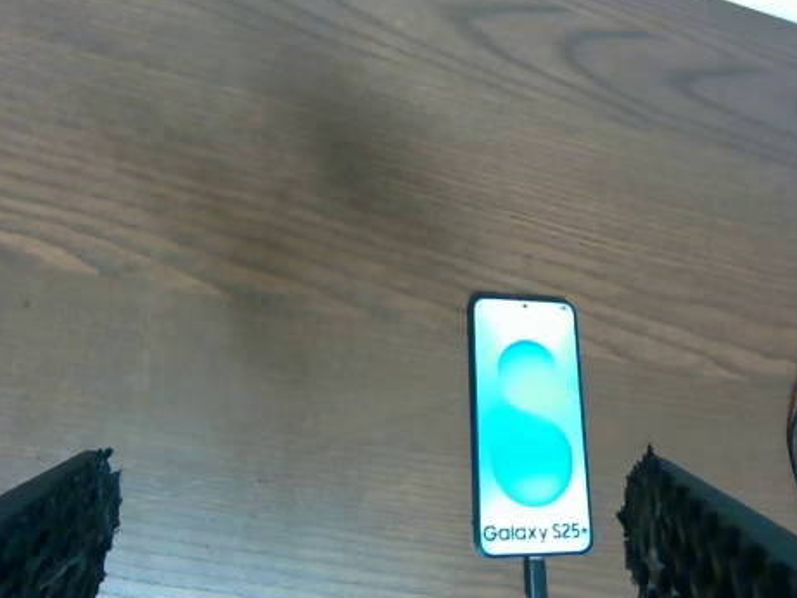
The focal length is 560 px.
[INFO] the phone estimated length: 6 in
